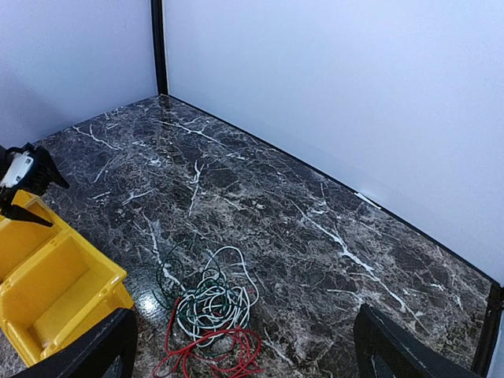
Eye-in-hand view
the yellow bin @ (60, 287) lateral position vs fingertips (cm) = left: 26.4
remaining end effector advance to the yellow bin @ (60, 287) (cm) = 15.3
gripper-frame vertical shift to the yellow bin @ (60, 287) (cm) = down: 17.0
